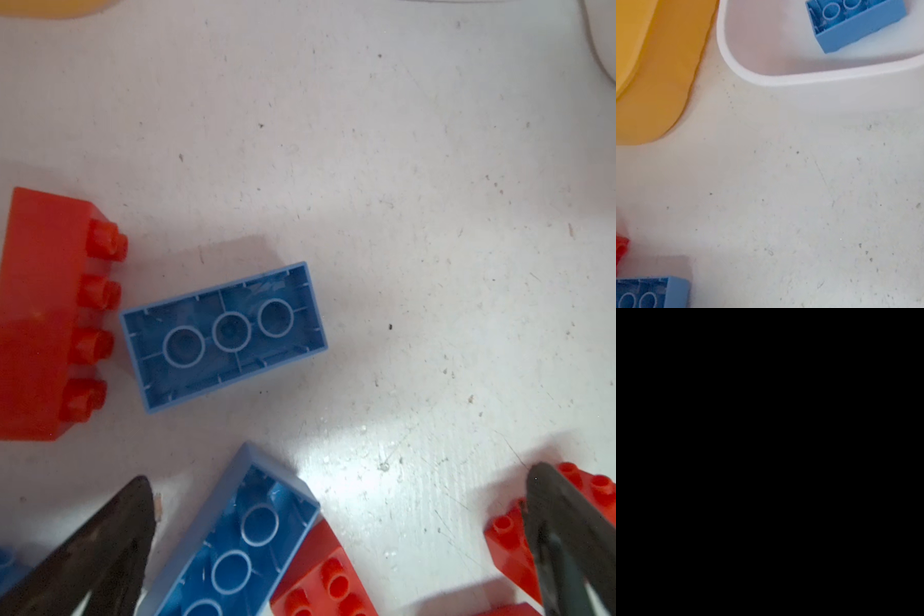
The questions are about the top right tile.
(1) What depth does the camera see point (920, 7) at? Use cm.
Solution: 30 cm.
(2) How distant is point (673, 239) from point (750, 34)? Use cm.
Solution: 15 cm.
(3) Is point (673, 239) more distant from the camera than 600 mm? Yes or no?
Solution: No.
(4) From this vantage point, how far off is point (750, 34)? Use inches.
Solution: 12 in.
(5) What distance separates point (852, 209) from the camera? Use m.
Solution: 0.27 m.
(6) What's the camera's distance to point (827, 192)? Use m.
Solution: 0.28 m.
